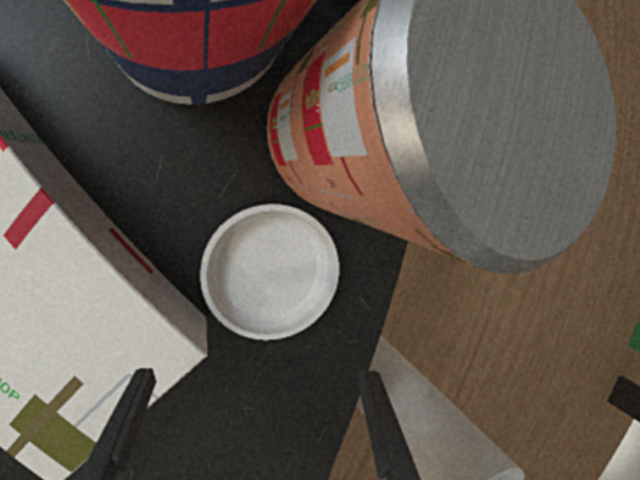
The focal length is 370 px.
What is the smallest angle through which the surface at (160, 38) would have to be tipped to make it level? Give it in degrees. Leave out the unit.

90

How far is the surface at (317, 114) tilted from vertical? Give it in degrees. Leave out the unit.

0

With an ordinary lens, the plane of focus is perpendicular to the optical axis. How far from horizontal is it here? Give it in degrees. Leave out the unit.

21

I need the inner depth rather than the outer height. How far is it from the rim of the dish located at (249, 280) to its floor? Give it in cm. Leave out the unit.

1.1

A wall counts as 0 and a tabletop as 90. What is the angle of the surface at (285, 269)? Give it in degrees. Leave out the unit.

90

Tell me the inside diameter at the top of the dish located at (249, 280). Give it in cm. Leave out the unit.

5.4

